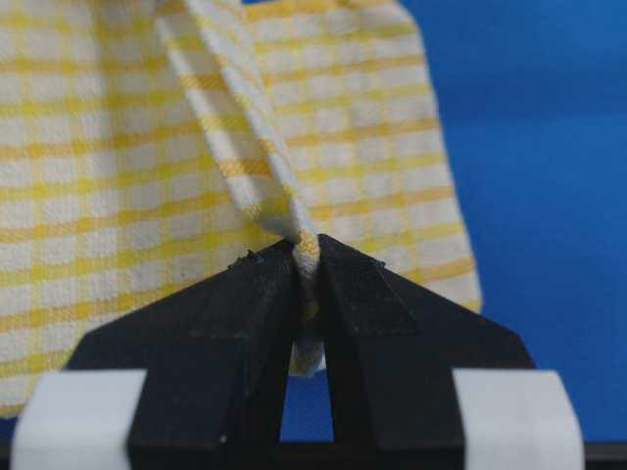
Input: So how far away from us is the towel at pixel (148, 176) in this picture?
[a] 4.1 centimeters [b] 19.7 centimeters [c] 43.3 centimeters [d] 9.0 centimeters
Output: b
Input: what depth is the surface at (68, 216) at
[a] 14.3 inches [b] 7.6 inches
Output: b
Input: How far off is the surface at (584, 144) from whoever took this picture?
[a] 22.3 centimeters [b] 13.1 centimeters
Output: a
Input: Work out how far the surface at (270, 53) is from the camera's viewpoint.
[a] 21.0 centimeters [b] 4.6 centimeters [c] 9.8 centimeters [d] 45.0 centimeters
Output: a
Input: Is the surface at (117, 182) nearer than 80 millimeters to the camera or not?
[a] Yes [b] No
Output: b
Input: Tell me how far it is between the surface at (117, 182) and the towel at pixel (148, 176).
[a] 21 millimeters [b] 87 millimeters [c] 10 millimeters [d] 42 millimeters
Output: c
